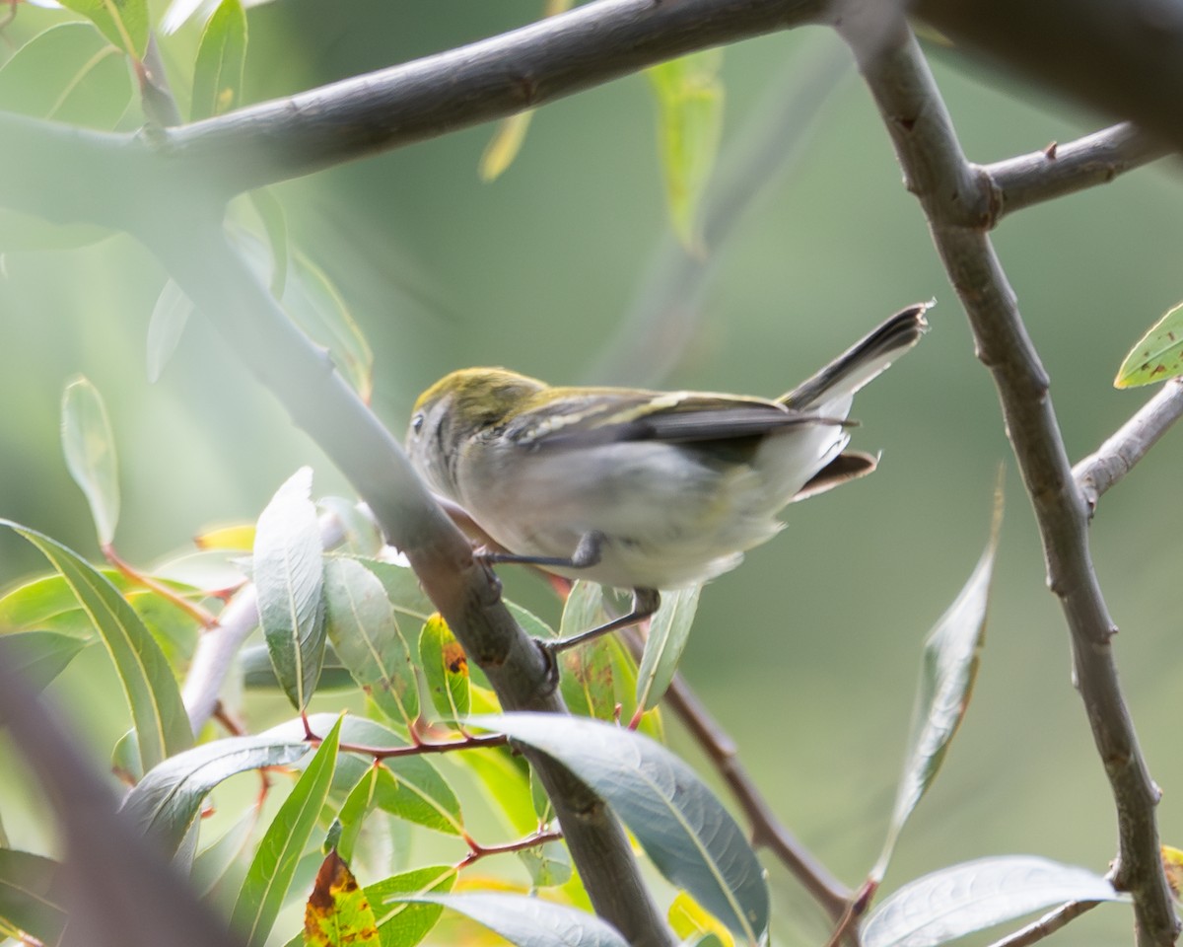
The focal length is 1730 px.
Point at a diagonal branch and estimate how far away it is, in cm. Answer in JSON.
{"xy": [1067, 168], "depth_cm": 27.0}
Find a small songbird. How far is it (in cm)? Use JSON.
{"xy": [641, 467], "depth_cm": 35.6}
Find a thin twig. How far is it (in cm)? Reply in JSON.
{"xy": [750, 793], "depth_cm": 32.9}
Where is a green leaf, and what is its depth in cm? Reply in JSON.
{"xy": [941, 687], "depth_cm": 27.2}
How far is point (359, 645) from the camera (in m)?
0.268
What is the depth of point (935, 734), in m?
0.267
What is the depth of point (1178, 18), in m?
0.147
